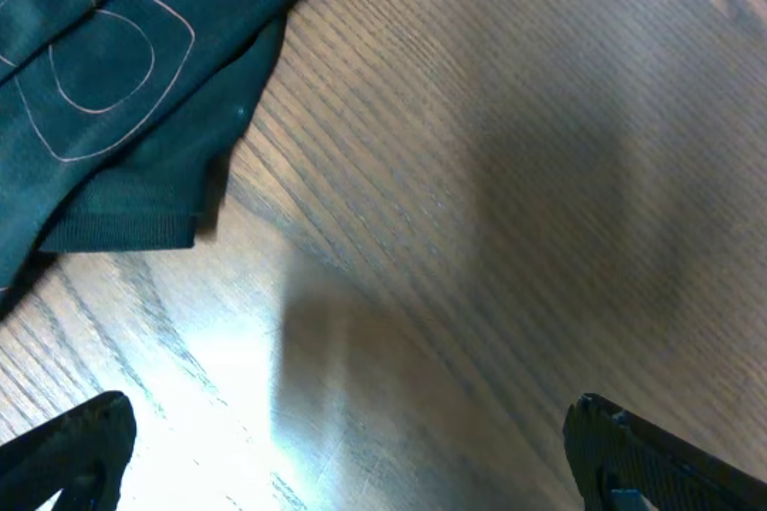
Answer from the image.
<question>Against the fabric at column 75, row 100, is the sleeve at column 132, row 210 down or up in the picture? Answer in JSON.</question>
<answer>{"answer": "down"}</answer>
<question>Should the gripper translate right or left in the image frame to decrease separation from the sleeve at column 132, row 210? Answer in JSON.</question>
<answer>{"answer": "left"}</answer>
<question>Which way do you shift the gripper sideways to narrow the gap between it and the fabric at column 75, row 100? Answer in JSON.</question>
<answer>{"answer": "left"}</answer>
